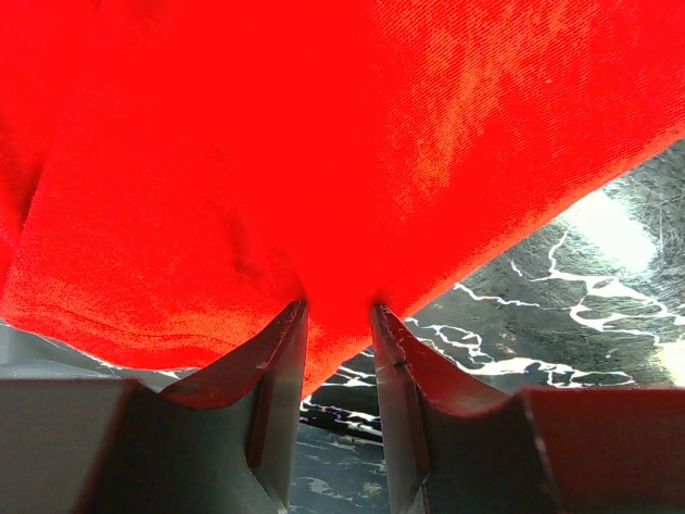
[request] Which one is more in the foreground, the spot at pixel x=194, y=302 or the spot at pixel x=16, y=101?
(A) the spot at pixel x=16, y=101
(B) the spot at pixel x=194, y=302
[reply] (A)
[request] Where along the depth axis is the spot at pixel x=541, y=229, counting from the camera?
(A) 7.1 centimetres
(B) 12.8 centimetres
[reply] (B)
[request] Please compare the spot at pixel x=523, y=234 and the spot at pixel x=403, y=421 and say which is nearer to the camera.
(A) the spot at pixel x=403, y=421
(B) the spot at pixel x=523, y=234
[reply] (A)
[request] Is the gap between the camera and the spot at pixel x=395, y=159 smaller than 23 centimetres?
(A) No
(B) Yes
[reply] (B)
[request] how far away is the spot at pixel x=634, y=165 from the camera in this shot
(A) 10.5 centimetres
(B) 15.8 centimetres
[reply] (A)
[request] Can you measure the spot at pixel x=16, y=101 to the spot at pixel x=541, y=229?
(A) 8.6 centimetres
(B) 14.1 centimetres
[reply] (B)
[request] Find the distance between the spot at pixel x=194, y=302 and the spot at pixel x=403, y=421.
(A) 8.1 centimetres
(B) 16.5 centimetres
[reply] (A)
